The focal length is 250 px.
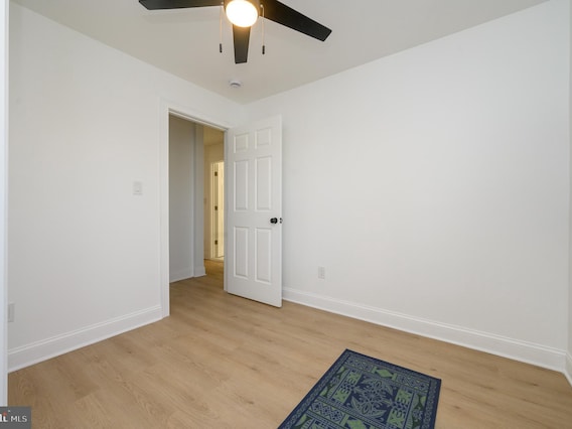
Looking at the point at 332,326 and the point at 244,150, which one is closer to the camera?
the point at 332,326

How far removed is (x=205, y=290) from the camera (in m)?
3.40

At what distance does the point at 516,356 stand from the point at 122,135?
3578 mm

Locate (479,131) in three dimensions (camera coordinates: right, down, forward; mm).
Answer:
(1483, -637, 1965)

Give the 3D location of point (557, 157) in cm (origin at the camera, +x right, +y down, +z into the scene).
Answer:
(181, -38, 172)

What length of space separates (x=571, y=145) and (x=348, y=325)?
2.07m

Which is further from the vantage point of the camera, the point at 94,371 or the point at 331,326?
the point at 331,326

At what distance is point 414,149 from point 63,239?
116 inches

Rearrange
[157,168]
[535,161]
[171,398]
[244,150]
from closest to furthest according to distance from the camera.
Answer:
[171,398] → [535,161] → [157,168] → [244,150]

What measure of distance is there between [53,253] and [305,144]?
2.46 meters

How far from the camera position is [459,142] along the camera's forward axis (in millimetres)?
2042

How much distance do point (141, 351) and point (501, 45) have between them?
3.52 metres

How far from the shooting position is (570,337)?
1.66 m

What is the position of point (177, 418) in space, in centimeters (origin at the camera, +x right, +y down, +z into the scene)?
(-56, 105, 131)

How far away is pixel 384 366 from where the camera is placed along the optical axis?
5.74 feet

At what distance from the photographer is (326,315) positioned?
2611 mm

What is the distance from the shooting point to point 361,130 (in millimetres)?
2528

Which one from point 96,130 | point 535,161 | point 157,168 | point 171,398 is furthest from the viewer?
point 157,168

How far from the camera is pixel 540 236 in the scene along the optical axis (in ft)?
5.83

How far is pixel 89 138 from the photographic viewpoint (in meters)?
2.06

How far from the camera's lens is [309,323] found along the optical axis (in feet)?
7.93

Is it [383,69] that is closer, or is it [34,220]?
[34,220]

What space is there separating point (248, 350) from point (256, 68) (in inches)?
101
